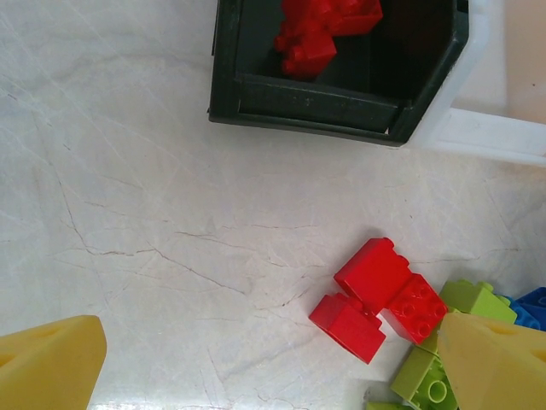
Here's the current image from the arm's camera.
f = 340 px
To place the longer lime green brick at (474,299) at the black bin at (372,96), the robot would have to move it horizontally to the left in the image.
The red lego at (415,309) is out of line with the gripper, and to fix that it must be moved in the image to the left.
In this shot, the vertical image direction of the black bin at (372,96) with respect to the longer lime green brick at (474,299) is up.
